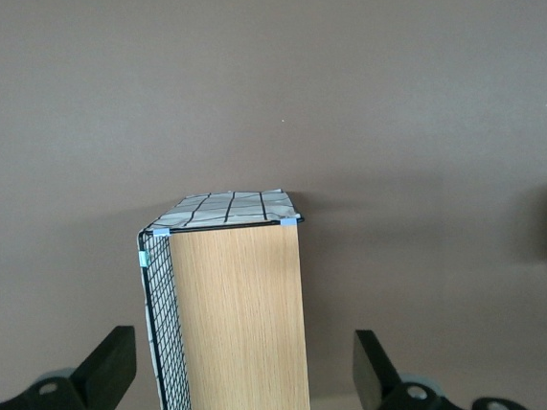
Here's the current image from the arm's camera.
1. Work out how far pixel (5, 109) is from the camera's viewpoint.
53.7 centimeters
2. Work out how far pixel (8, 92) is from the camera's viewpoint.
53.5 centimeters
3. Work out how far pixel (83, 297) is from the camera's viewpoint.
57.5 centimeters
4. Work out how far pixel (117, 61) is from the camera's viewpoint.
53.4 centimeters
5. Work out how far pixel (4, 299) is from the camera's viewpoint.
56.9 centimeters
